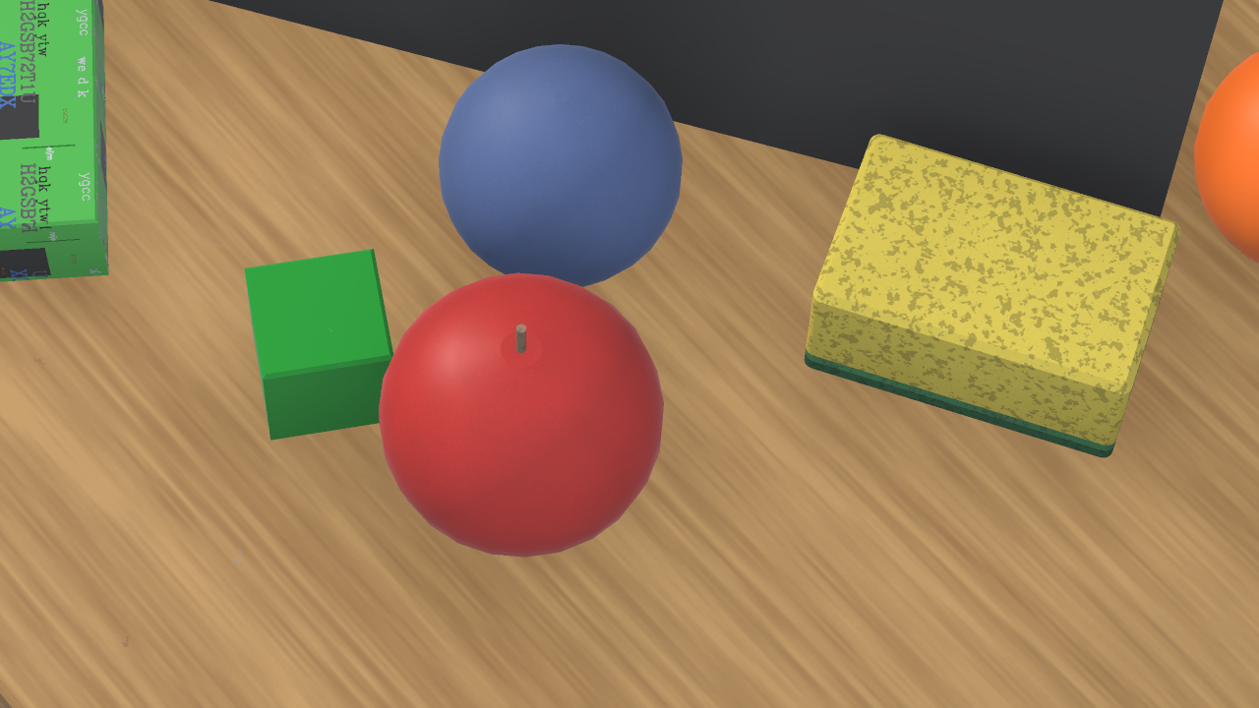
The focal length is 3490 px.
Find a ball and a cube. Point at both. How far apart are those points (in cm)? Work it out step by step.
Ball: pixel (561, 164), depth ≈ 92.3 cm
Cube: pixel (320, 341), depth ≈ 92.4 cm
Gap in the image plane ≈ 7.9 cm
Depth gap = 92.4 − 92.3 = 0.1 cm
Distance = √(gap in the image plane² + depth gap²) = √(7.9² + 0.1²) = 7.9 cm
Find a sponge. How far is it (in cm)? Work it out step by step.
Position in the image: (989, 294)
Edges: (832, 245), (1146, 342)
Span in pixels = √((1146 − 832)² + (342 − 245)²) = 329 px
True span ≈ 8.8 cm
Depth = focal length × true span / span in pixels = 3490 × 8.8 / 329 = 93.3 cm
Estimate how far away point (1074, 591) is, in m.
0.93
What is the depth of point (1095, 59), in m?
0.92
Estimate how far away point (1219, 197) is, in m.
0.95
